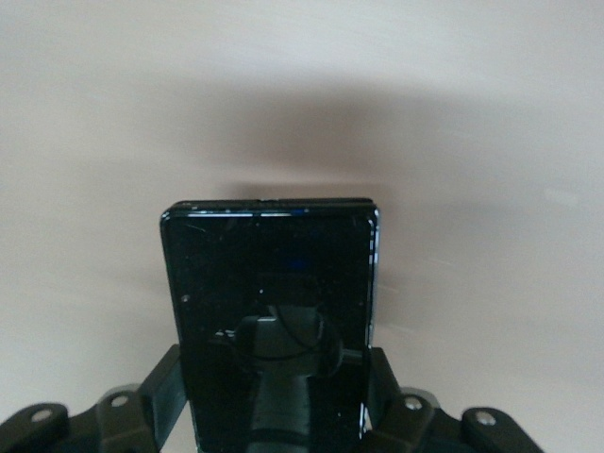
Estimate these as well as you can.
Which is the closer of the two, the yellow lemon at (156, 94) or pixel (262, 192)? yellow lemon not found
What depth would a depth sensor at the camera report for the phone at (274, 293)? 122mm
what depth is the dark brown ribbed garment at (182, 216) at not in this picture
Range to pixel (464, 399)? 210mm
